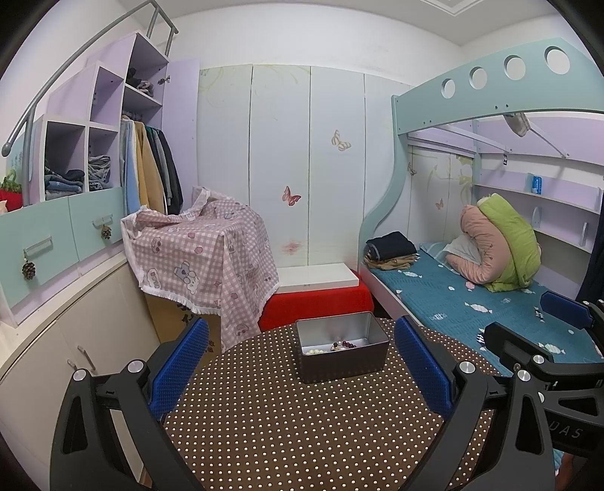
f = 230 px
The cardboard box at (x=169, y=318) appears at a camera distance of 90.2 cm.
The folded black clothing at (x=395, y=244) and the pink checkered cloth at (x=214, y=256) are 116.8 cm apart.
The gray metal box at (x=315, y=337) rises 6.7 cm from the work surface.
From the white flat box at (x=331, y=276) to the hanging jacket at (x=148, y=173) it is 124.3 cm.
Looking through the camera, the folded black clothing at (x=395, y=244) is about 149.7 cm away.
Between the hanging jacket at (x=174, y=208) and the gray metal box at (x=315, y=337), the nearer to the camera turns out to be the gray metal box.
